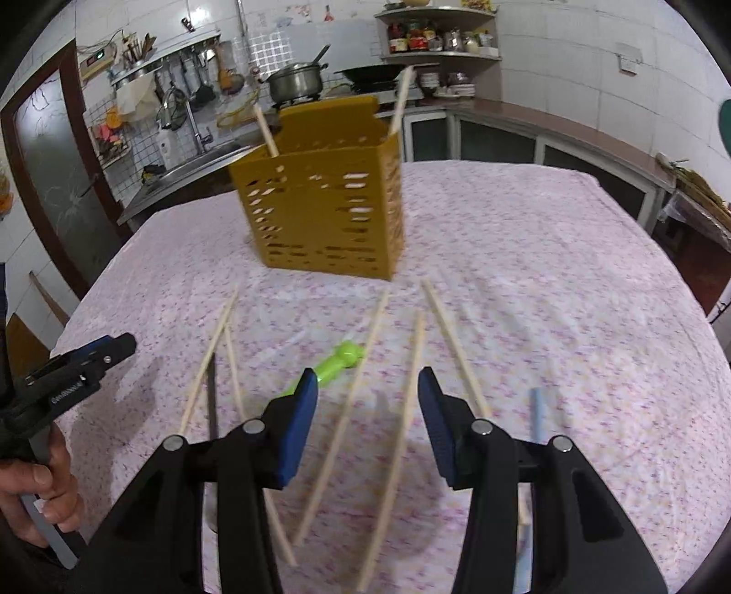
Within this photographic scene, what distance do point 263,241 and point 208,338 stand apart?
119 mm

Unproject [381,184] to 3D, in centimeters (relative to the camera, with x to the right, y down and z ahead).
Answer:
(1.2, -9.0, 20.6)

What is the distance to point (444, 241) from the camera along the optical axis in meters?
0.304

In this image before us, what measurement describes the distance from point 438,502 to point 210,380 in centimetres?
20.4

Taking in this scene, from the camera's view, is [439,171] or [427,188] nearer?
[427,188]

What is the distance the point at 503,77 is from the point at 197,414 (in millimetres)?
2025

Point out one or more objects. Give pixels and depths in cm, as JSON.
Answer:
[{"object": "green-handled utensil", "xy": [340, 362], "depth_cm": 20.3}, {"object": "yellow slotted utensil holder", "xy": [328, 220], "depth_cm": 24.3}, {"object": "pale blue spoon", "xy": [537, 407], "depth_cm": 16.3}]

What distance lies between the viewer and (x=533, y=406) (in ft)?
0.539

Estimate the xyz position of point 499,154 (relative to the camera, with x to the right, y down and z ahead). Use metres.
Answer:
(0.617, -0.677, 1.078)

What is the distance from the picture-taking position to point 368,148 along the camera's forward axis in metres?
0.187

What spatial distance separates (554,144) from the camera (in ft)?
2.509

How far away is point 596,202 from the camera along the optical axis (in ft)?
1.138

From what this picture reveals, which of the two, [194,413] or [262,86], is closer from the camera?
[194,413]

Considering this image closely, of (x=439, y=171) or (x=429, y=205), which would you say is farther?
(x=439, y=171)

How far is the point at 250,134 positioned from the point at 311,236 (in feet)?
4.187

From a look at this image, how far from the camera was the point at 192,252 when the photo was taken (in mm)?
365

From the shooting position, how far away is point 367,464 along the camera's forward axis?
0.520ft

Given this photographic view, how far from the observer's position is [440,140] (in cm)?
124.6
